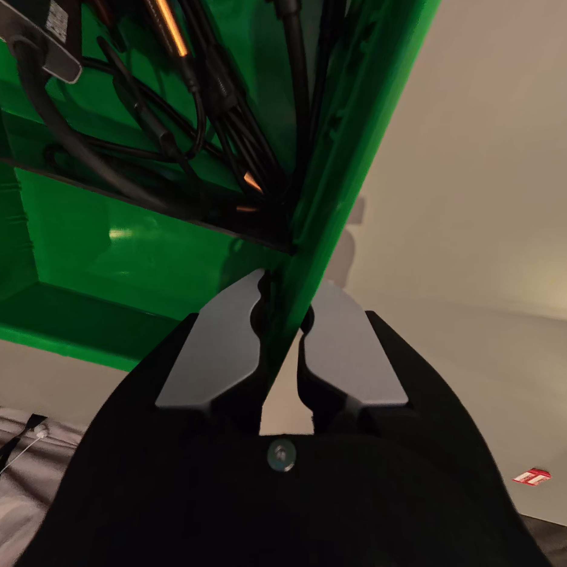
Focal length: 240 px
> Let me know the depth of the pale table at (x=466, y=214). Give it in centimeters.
16 cm
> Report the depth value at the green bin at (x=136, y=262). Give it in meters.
0.20 m
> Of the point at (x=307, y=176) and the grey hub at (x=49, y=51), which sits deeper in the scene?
the point at (x=307, y=176)
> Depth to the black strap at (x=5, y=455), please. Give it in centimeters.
35 cm
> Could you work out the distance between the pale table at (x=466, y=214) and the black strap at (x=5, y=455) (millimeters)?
619 mm
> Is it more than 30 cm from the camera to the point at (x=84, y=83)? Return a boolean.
false
